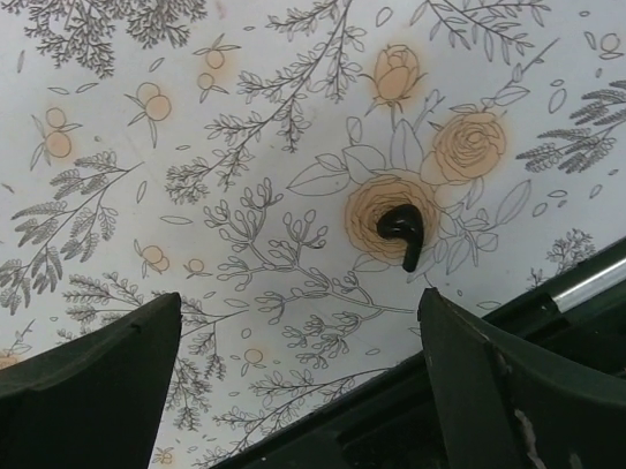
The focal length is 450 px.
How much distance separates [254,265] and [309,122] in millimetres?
68

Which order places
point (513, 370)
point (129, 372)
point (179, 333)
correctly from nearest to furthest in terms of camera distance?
1. point (513, 370)
2. point (129, 372)
3. point (179, 333)

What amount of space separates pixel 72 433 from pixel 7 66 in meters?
0.160

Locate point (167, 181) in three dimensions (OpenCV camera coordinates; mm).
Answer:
(-61, -22, 190)

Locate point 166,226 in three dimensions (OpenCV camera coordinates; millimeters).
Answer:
(-64, -4, 198)

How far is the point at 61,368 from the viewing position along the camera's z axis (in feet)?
0.274

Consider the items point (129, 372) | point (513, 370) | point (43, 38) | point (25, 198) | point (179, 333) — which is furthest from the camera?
point (25, 198)

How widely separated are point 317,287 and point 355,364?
4.7 cm

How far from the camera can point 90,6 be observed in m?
0.166

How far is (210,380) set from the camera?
9.10 inches

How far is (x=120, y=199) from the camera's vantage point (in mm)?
195

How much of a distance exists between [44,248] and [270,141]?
120 millimetres

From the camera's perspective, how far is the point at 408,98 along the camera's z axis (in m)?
0.171

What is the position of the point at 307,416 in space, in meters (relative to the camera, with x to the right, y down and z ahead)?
(-0.003, 0.097, 0.239)

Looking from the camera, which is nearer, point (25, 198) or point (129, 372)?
point (129, 372)

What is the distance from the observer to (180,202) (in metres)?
0.193

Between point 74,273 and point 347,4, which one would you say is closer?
point 347,4

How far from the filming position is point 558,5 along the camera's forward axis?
0.510 ft

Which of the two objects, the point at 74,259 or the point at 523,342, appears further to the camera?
the point at 74,259

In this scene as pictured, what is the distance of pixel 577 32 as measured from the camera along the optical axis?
6.24 inches

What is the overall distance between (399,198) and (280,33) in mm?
78

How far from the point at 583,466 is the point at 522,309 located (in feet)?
0.502

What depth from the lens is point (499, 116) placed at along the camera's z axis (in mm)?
171
